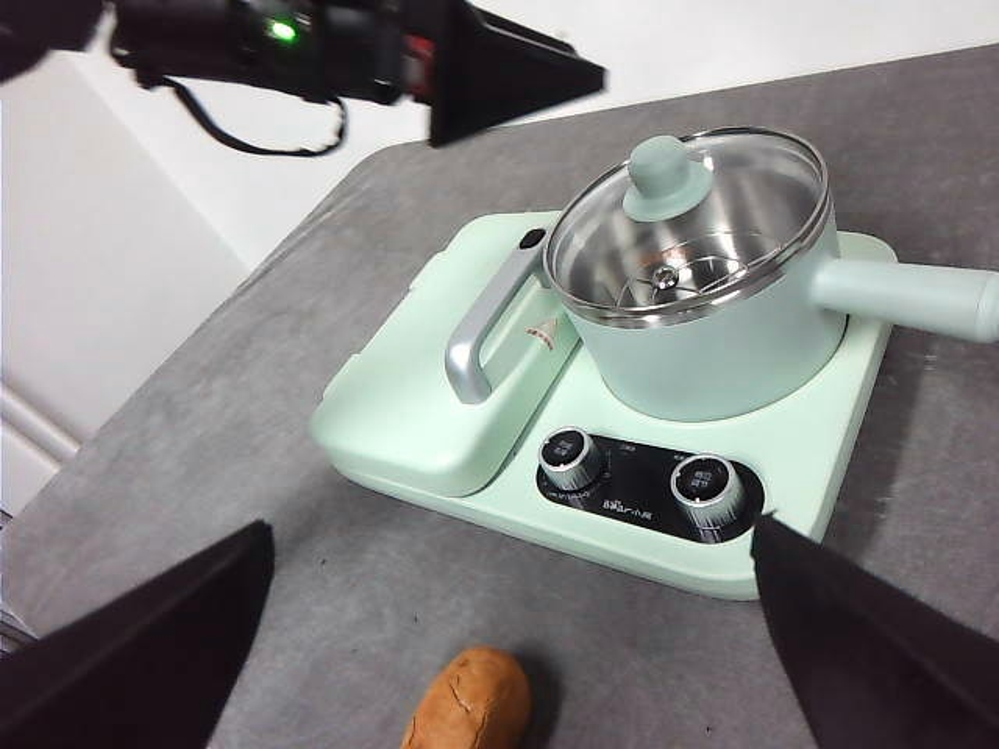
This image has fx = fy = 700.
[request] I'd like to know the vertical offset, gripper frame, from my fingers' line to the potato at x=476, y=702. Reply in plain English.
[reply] The tool-frame vertical offset from the gripper line to the potato at x=476, y=702 comes out to 211 mm down.
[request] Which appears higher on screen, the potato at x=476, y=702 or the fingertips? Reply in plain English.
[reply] The fingertips are higher in the picture.
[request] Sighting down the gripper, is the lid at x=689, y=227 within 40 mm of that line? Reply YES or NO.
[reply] NO
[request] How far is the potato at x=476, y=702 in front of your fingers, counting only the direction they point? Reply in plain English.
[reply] Looking down the gripper's axis, the fingertips are behind the potato at x=476, y=702 by 166 mm.
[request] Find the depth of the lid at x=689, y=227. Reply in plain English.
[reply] The camera depth at the lid at x=689, y=227 is 389 mm.
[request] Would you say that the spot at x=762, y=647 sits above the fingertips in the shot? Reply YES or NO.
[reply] NO.
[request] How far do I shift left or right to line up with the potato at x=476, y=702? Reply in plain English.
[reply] The lateral shift required before the jaws line up with the potato at x=476, y=702 is 18 mm left.
